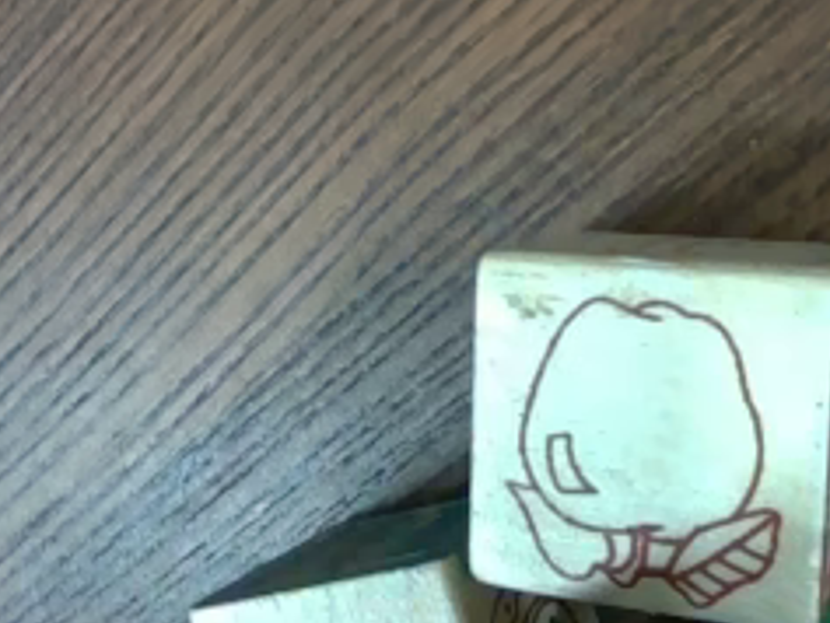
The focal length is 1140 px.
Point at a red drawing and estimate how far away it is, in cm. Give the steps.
Pixel: (639, 428)
Opposite edges: (628, 585), (685, 311)
Size in the image = √((685 - 628)² + (585 - 311)²) = 280 px
Actual size ≈ 2.3 cm
Distance from the camera = focal length · actual size / size in the image = 1140 · 2.3 / 280 = 9.4 cm
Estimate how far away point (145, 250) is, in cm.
14.2
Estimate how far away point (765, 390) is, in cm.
8.9
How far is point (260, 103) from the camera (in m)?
0.135
